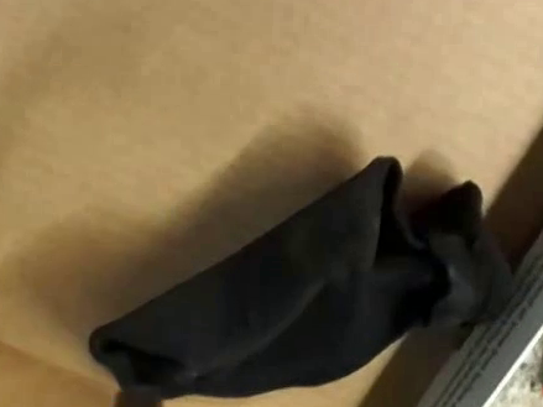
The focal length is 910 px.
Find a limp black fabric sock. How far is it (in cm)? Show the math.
Position in the image: (369, 269)
Opposite edges: (110, 371), (480, 218)
Apparent size = sqrt((480 - 110)**2 + (371 - 218)**2) = 400 px
Physical size ~ 14.7 cm
Depth = focal length * physical size / apparent size = 910 * 14.7 / 400 = 33.4 cm
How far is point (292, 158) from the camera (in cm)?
33.8
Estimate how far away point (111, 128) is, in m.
0.33
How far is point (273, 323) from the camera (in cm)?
31.5
